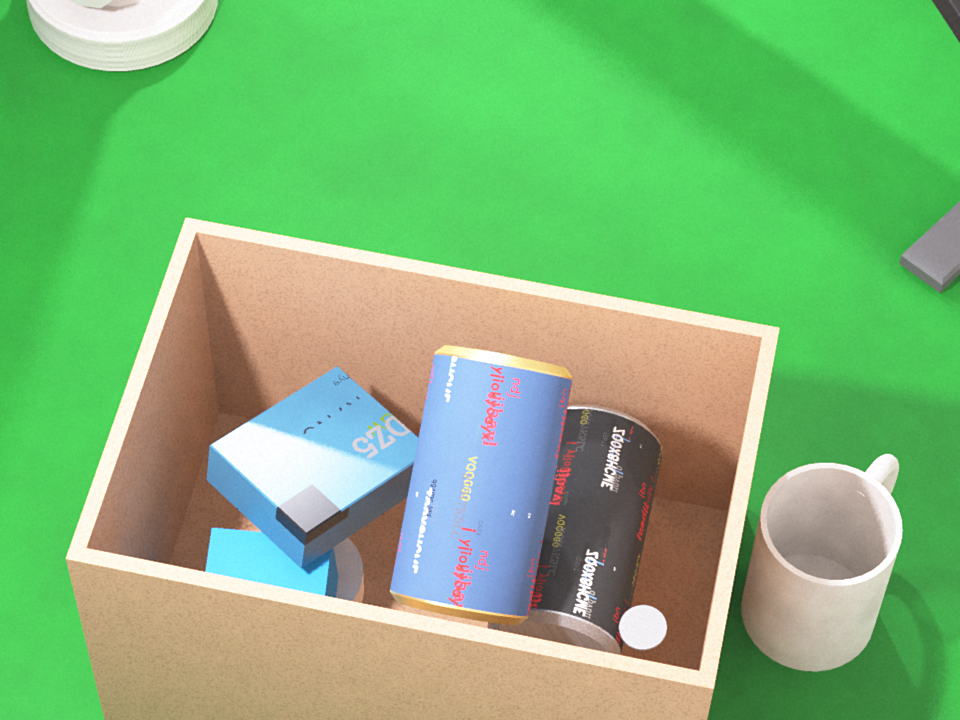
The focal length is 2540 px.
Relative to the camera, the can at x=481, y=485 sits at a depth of 116 cm.
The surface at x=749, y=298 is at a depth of 146 cm.
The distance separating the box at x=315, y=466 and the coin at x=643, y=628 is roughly 18 cm.
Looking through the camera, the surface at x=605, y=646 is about 121 cm away.
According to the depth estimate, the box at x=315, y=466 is 126 cm from the camera.
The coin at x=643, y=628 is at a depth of 122 cm.
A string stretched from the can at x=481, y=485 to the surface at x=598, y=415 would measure 12 cm.
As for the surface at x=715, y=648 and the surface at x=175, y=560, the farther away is the surface at x=175, y=560.
